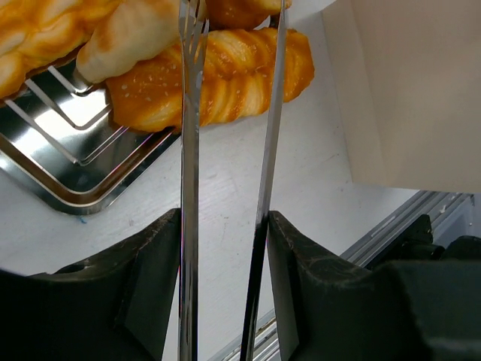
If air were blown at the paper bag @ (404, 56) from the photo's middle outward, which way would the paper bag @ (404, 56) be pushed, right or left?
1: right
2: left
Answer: 1
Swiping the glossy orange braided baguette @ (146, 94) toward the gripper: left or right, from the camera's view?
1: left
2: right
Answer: 2
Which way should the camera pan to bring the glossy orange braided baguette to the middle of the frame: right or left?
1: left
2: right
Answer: 1
